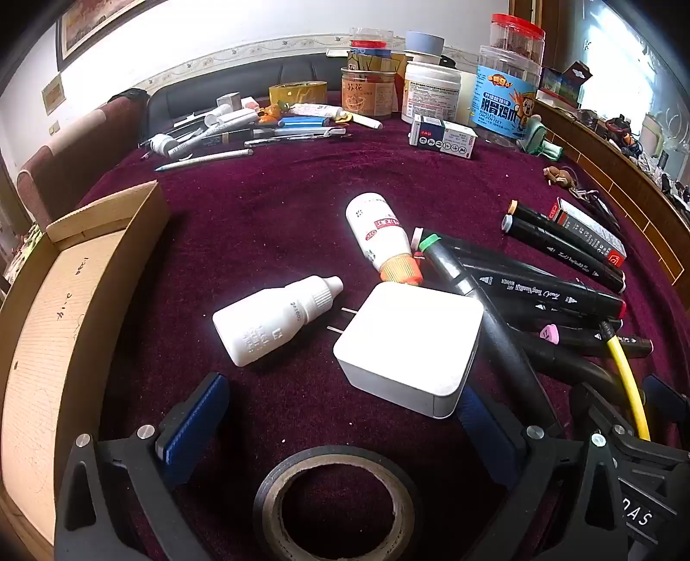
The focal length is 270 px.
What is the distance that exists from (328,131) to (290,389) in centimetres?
28.0

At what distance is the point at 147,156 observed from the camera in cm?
30.3

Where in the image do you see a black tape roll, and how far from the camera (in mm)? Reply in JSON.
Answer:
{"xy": [340, 496], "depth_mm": 83}

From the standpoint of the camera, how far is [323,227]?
6.93 inches

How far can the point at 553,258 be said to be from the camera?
165mm

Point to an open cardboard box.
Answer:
(64, 302)

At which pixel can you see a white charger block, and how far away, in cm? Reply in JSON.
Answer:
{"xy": [410, 345], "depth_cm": 8.9}

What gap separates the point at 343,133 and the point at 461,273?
242mm

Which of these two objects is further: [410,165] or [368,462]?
[410,165]

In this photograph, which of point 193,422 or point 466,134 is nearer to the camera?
point 193,422

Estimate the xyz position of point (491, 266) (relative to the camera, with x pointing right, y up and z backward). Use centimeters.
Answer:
(8.4, 1.7, -13.0)

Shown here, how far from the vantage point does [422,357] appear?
85 millimetres

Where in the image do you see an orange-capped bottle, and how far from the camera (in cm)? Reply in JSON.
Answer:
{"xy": [382, 237], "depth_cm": 13.8}

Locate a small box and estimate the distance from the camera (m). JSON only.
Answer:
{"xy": [444, 136], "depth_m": 0.247}

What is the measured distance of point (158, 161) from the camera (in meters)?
0.283

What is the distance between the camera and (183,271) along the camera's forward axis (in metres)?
0.154

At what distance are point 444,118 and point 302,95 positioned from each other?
236mm

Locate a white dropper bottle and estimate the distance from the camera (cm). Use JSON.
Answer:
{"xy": [276, 322], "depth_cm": 10.8}

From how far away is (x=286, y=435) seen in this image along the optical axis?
0.323ft

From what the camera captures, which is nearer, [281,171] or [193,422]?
[193,422]

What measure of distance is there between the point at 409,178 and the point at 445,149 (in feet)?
0.324

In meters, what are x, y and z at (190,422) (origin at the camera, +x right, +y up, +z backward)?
(-0.052, -0.043, -0.073)

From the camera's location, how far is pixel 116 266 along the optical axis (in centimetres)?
11.7
